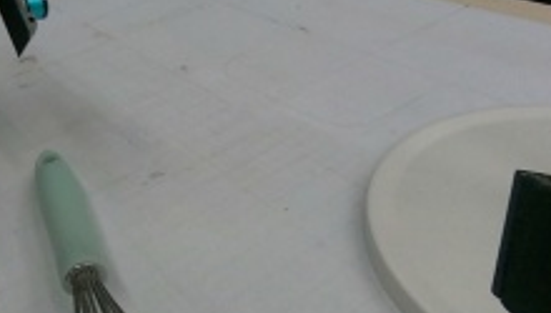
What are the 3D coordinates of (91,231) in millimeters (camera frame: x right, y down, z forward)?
(-89, 36, 252)

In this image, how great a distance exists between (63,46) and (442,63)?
32.8 cm

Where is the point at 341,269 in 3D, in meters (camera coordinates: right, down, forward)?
(0.029, 0.052, 0.261)

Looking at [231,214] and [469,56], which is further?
[469,56]

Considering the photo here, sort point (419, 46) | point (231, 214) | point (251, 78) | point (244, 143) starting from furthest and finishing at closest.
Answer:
point (419, 46) → point (251, 78) → point (244, 143) → point (231, 214)

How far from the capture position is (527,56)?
43.3 centimetres

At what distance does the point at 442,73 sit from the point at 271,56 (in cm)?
12.8

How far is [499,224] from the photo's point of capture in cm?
27.2

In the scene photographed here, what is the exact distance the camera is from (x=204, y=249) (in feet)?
0.89

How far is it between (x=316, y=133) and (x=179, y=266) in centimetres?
13.6

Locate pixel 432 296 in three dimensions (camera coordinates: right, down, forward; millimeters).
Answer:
(62, 57, 233)

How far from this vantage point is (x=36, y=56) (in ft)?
1.57

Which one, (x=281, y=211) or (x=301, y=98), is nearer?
(x=281, y=211)

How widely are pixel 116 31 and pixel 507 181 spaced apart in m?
0.37

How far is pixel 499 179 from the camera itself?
29.9 cm

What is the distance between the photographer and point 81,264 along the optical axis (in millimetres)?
226

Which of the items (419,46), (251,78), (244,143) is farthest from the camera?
(419,46)

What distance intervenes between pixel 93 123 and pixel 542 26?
0.36 metres

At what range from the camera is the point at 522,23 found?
1.587 ft

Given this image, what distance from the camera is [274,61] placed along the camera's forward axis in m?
0.45

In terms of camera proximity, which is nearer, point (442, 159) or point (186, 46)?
point (442, 159)

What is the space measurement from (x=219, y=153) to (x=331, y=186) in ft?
0.24

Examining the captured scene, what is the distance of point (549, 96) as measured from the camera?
1.263ft
